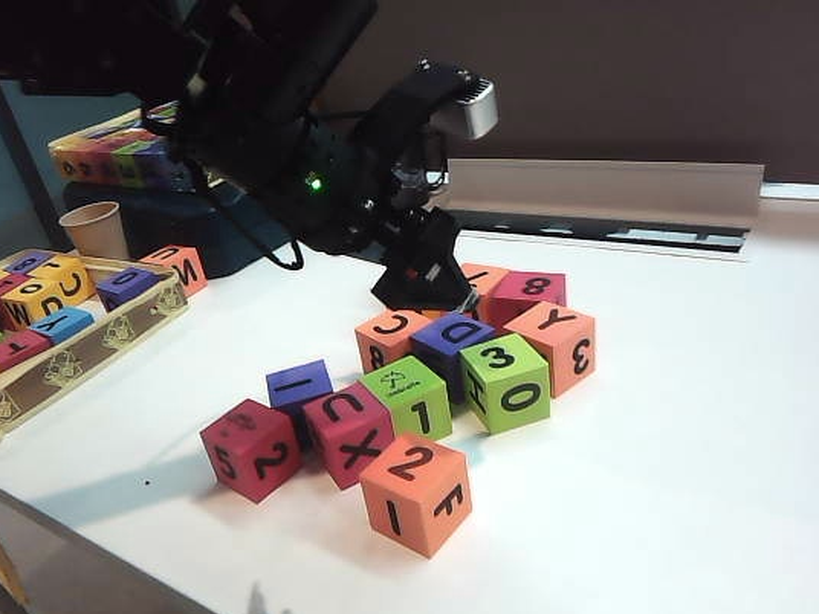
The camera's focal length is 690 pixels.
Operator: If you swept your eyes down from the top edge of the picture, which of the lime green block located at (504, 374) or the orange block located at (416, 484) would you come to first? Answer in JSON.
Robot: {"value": "the lime green block"}
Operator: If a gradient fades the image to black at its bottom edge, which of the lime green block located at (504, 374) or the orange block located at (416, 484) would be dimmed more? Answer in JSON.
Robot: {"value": "the orange block"}
